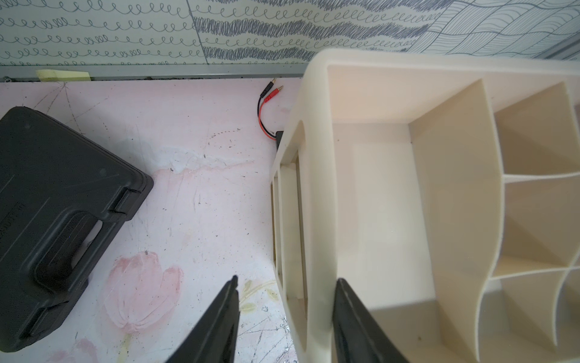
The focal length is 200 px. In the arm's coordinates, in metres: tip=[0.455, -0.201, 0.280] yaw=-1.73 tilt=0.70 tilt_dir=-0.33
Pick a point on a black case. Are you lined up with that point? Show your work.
Black case: pixel (67, 184)
Spot straight below the gripper: (264, 244)
Offset right in the image ≈ -0.257 m
Offset up in the image ≈ 0.077 m
Image right, in the arm's axes = (cos(yaw), sin(yaw)) = (cos(-1.73), sin(-1.73)) = (-0.159, -0.987)
Image up, in the arm's axes = (-sin(yaw), cos(yaw)) = (0.987, -0.159)
Move = offset right × image right + offset up × image up = -0.257 × (-0.159, -0.987) + 0.077 × (0.987, -0.159) = (0.117, 0.241) m
New position = tip + move = (0.455, -0.201) + (0.117, 0.241) = (0.572, 0.040) m
Distance to move = √(0.117² + 0.241²) = 0.268 m
Lined up (within 0.02 m)? 0.268 ≥ 0.02, so no
